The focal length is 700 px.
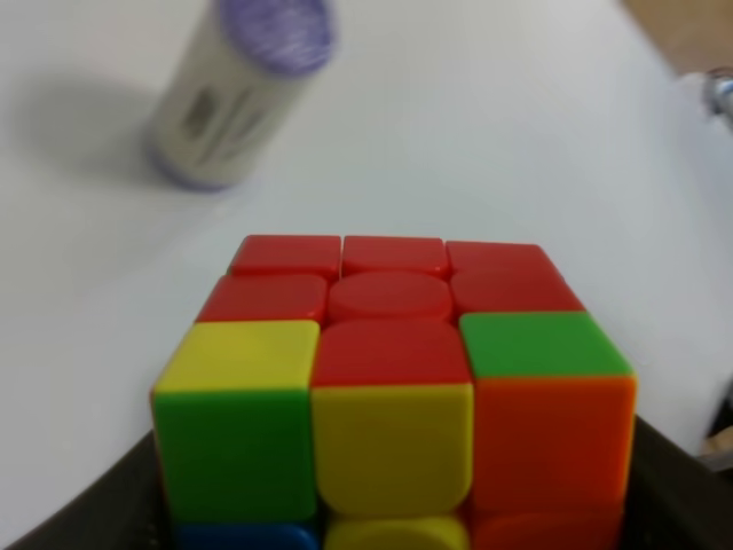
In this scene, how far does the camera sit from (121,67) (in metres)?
0.394

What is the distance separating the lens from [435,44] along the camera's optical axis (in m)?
0.543

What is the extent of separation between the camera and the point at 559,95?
1.968 feet

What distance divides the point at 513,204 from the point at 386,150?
10.9 centimetres

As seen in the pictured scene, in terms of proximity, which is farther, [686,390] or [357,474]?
[686,390]

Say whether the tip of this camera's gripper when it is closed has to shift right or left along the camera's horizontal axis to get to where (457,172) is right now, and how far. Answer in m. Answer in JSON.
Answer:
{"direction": "right", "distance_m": 0.059}

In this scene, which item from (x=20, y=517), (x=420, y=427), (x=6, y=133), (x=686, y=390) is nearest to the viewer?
(x=420, y=427)

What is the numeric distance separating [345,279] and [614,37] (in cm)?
66.8

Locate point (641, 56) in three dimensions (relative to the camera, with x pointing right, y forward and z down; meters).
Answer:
(0.269, 0.698, -0.218)

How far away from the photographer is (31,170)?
346 millimetres

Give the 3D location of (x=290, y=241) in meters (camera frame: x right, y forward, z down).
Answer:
(-0.014, 0.124, -0.006)

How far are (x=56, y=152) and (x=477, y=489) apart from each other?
0.334 m

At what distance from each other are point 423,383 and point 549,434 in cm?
1.6

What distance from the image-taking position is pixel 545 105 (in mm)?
584

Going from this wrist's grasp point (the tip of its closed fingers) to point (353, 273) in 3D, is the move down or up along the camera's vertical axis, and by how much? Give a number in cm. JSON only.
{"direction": "up", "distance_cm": 2.8}

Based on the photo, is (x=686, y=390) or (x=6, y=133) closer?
(x=6, y=133)

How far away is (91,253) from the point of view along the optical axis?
1.130 feet

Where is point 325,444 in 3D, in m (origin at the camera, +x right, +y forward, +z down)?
(-0.005, 0.079, 0.019)

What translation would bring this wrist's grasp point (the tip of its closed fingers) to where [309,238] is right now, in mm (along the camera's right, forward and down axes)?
(-14, 5, -35)

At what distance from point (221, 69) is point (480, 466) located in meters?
0.290

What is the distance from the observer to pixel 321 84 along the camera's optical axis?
1.531 feet

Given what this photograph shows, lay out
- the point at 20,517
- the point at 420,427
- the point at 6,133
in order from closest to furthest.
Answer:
1. the point at 420,427
2. the point at 20,517
3. the point at 6,133

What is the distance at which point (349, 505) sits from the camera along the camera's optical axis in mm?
83

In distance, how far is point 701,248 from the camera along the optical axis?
616 millimetres

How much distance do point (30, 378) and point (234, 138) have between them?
0.491 ft

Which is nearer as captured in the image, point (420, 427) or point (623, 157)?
point (420, 427)

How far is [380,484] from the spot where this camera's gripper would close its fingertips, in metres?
0.039
